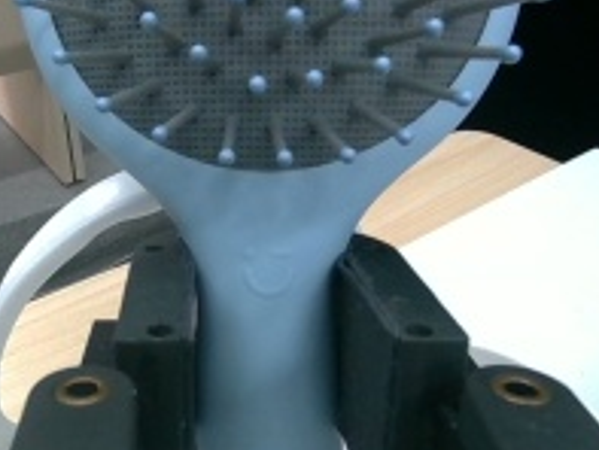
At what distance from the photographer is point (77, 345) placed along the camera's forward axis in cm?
31.9

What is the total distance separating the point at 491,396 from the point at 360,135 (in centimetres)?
3.7

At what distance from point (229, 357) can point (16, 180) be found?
177.6cm

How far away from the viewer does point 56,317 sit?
1.126 feet

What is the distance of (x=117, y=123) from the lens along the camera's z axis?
8.6 cm

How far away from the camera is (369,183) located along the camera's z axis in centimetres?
9.3

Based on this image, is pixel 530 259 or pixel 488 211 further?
pixel 488 211

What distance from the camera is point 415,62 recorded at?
90 mm

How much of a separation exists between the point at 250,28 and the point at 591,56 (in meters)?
0.858

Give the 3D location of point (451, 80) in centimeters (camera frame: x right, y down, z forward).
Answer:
(1.9, -1.9, 9.1)

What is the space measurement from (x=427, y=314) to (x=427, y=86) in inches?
1.12

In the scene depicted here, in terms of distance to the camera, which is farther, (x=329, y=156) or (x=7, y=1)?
(x=7, y=1)

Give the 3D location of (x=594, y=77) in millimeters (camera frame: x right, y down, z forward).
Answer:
(350, -177, 853)

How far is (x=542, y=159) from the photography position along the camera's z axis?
20.12 inches

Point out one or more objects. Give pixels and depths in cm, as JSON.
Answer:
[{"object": "handle", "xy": [263, 378], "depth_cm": 9.4}]

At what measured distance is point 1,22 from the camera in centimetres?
137.2

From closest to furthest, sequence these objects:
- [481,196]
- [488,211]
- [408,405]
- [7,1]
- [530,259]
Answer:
1. [408,405]
2. [530,259]
3. [488,211]
4. [481,196]
5. [7,1]

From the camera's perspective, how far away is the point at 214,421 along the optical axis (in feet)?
0.310
